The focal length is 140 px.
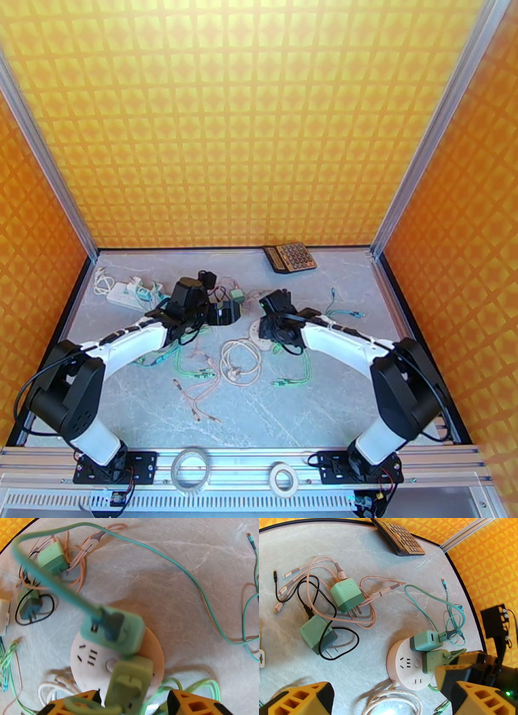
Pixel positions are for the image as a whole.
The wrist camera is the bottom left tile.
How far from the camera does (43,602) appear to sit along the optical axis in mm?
179

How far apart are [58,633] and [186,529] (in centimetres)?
24.6

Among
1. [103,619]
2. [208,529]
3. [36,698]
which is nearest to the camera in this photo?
[103,619]

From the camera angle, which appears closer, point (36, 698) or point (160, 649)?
point (160, 649)

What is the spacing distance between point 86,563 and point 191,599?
149 millimetres

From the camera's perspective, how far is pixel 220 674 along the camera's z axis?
0.452 feet

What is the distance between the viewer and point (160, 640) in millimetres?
152

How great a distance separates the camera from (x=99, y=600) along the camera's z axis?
165 millimetres

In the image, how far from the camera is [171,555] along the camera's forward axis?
0.511 feet

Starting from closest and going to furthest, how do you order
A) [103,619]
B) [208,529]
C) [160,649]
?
1. [103,619]
2. [160,649]
3. [208,529]

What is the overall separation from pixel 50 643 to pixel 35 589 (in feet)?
0.30

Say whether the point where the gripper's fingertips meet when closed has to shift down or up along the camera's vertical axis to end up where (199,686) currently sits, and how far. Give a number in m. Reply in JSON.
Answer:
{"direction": "down", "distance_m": 0.025}

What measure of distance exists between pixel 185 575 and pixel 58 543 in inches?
7.31

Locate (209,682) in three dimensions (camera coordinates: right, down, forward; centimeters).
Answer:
(9.4, 7.2, 13.6)

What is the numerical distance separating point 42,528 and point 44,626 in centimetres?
25.8

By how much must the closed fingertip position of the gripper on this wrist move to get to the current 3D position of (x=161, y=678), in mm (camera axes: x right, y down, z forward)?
(26, 5, 36)

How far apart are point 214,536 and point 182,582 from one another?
0.11 metres

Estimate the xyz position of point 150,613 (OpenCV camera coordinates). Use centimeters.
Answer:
(2.0, -1.2, 15.5)

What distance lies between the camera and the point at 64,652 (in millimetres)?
168

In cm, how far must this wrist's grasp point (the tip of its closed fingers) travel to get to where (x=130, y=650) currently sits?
3.3

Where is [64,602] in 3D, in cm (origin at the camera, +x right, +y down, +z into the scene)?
(-9.7, -3.0, 17.2)

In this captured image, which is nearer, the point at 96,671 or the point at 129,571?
the point at 96,671

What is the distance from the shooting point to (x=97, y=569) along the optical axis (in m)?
0.17

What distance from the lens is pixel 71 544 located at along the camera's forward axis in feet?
0.59

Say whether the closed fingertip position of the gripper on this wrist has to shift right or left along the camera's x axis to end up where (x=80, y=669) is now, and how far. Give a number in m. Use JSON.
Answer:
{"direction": "left", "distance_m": 0.060}

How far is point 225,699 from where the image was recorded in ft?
0.44
